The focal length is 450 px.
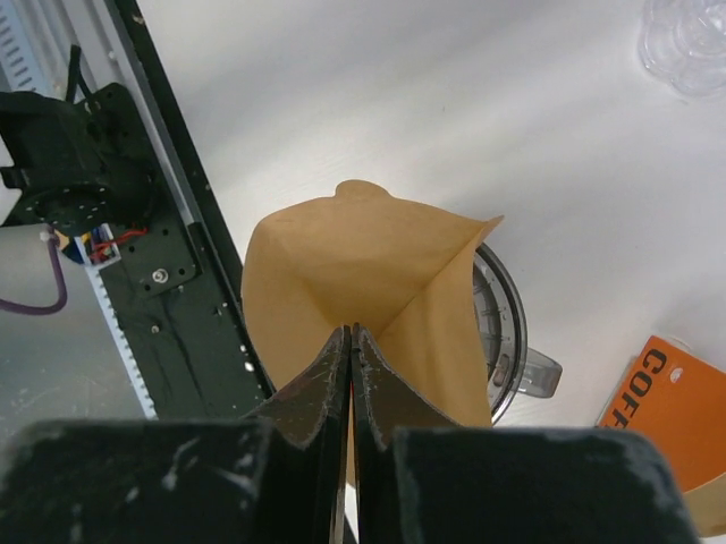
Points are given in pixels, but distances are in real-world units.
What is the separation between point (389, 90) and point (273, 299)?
0.272m

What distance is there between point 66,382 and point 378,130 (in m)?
0.405

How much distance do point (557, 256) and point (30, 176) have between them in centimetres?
37.9

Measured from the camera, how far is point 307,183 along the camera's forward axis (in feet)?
1.292

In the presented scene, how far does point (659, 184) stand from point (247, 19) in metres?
0.371

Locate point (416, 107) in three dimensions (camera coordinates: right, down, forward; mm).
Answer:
(45, -141, 370)

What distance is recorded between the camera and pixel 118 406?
0.447 m

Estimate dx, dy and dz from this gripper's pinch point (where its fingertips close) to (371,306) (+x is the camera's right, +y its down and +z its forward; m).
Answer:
(0.007, -0.007, 0.044)

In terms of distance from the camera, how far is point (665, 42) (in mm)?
331

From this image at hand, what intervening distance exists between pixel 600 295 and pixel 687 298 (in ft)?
0.209

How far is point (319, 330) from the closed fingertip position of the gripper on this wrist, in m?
0.029

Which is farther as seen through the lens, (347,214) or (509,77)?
(509,77)

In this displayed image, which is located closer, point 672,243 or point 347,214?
point 347,214

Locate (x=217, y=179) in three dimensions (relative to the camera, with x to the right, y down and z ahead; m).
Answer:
(-0.135, -0.089, 0.410)

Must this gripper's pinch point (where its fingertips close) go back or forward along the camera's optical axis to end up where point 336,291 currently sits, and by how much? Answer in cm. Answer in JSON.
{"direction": "forward", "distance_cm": 3.2}

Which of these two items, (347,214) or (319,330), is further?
(319,330)

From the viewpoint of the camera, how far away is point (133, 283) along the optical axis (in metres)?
0.425

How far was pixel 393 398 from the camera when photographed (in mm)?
87

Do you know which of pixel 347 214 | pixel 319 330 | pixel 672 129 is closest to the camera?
pixel 347 214

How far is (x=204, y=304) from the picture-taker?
42.1 centimetres

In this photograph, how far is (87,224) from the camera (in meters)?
0.350

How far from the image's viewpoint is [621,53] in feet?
1.108

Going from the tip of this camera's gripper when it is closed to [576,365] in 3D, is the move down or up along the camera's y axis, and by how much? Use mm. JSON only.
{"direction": "down", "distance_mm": 54}

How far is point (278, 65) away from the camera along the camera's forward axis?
1.280 feet

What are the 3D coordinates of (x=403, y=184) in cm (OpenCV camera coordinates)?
(3.4, -7.8, 37.8)

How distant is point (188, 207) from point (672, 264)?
0.415m

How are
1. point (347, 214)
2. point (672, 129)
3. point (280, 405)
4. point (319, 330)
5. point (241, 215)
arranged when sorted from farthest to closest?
point (241, 215)
point (672, 129)
point (319, 330)
point (347, 214)
point (280, 405)
